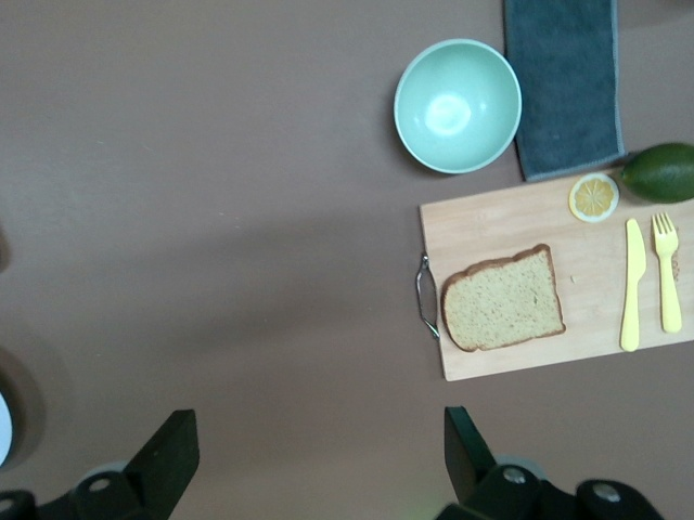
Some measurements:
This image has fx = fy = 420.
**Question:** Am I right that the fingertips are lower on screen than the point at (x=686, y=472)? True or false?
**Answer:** false

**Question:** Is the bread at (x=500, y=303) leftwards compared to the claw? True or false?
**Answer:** false

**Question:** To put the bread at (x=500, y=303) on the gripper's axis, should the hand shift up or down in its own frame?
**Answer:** down

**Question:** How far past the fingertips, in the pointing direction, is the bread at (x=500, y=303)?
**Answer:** 35.6 cm

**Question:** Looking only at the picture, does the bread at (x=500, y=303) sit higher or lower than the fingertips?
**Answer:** higher

